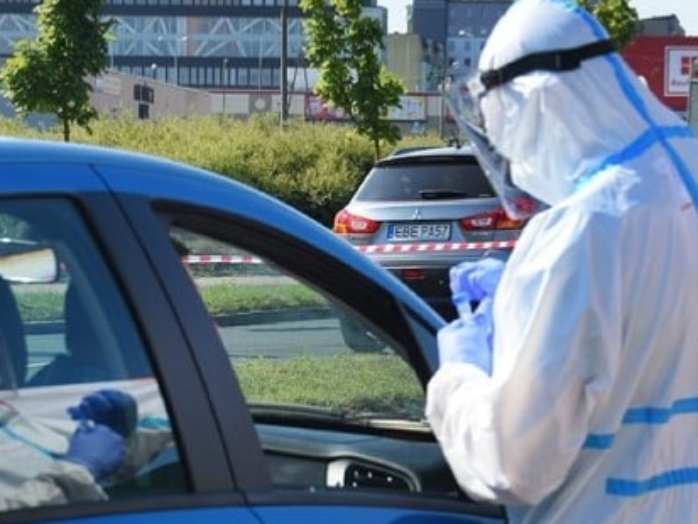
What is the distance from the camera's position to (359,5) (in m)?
37.4

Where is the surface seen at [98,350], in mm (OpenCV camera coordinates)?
(-423, 150, 3018)

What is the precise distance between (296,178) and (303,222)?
38029mm

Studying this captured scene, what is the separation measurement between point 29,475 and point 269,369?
1518 mm

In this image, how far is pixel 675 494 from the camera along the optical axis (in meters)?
2.97

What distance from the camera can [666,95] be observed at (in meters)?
36.0

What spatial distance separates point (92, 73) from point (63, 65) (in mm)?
603

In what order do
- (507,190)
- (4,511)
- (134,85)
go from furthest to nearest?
(134,85), (507,190), (4,511)

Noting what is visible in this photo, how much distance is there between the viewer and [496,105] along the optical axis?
3.16 metres

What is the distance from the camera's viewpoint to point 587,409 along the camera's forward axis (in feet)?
9.47

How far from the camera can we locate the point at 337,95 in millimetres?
37798

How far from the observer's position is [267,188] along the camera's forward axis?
40630 mm

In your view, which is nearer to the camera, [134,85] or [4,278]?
[4,278]

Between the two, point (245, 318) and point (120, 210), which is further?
point (245, 318)

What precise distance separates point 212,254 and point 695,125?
23.0 metres

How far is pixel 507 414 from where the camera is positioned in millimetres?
2870

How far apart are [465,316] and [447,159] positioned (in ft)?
45.2

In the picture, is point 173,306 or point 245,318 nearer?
point 173,306

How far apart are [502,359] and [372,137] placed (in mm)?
36643

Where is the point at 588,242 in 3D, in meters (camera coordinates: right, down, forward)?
(0.39, -0.03, 2.87)

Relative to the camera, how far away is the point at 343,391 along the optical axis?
13.7 ft

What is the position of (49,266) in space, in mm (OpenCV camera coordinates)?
(-503, 7, 3004)

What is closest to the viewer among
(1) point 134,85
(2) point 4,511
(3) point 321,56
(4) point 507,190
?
(2) point 4,511
